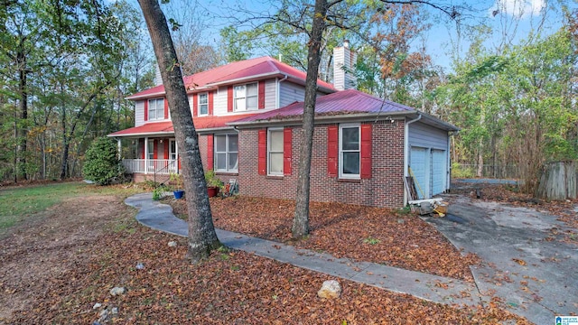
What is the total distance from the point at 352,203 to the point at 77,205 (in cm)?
940

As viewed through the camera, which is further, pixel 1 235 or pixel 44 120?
pixel 44 120

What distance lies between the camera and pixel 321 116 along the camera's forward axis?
32.4 ft

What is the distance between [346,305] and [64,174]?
83.4 ft

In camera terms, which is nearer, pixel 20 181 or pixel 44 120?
pixel 20 181

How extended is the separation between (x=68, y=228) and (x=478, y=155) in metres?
26.9

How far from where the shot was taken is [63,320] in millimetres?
3500

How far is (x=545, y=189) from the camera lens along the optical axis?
10.9m

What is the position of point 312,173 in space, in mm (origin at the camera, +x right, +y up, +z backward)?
(808, -381, -10422)

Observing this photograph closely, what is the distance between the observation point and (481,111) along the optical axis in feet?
71.9

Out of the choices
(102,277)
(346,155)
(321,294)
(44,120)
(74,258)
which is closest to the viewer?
(321,294)

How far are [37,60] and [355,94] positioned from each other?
14443mm

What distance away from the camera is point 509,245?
5789 millimetres

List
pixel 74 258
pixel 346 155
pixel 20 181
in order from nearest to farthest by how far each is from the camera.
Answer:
pixel 74 258 < pixel 346 155 < pixel 20 181

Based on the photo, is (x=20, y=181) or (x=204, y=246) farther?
(x=20, y=181)

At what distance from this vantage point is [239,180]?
487 inches

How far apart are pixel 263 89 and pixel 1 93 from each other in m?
15.6

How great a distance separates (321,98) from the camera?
12.7 metres

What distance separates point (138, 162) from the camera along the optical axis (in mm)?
17922

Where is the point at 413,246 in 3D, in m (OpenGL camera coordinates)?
(2.26, -1.54, -5.62)

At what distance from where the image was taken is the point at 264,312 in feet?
11.4

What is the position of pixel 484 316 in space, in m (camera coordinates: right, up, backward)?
(2.05, -1.61, -3.23)

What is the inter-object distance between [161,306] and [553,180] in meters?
13.0
